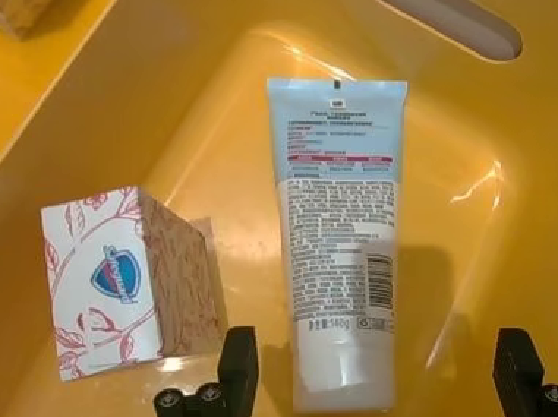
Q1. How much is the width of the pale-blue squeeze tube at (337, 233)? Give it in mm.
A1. Probably around 50 millimetres.

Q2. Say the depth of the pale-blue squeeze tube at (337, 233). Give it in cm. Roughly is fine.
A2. 26 centimetres from the camera.

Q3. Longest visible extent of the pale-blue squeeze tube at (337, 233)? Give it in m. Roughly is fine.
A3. Roughly 0.15 metres at its longest.

